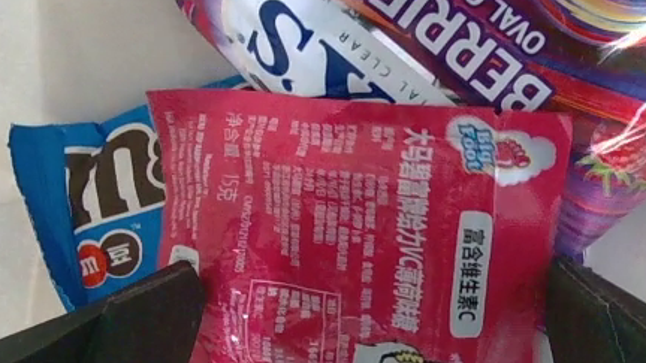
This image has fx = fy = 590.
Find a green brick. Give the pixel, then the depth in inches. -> I can't spot any green brick.
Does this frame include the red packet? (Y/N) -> Y
